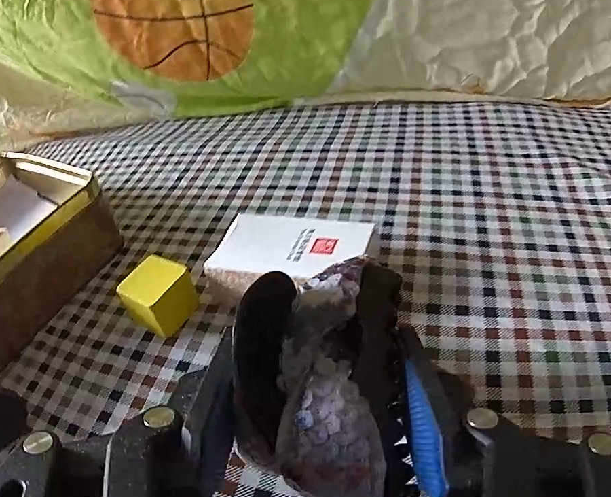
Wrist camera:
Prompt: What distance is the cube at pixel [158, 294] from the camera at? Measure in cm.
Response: 18.8 cm

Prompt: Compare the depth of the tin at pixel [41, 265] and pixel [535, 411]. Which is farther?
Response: the tin at pixel [41, 265]

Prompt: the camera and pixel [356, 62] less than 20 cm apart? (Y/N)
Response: N

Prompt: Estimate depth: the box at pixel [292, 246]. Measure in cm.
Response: 19.7 cm

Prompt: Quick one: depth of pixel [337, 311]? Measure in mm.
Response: 105 mm

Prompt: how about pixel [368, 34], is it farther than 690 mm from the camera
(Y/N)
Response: N

